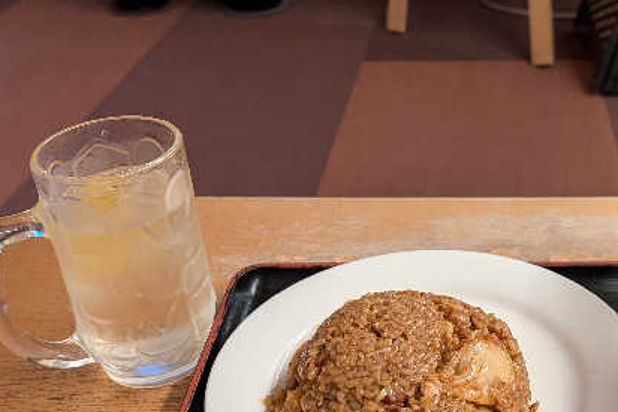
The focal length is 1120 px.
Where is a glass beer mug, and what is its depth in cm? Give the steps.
Location: (111, 252)
Opposite edges: (93, 120), (129, 384)
Apparent size = sqrt((129 - 93)^2 + (384 - 120)^2) = 266 px
True size: about 14.7 cm
Depth = focal length * true size / apparent size = 1120 * 14.7 / 266 = 61.9 cm
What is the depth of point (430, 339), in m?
0.59
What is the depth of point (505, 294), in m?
0.68
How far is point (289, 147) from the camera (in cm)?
176.3
